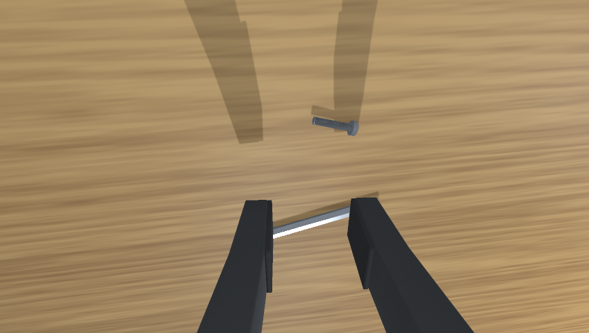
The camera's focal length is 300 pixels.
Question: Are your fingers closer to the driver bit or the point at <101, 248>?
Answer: driver bit

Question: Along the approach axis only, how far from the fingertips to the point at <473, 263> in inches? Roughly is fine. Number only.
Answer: 2

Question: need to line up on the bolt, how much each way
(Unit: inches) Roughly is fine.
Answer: right 0 and up 1

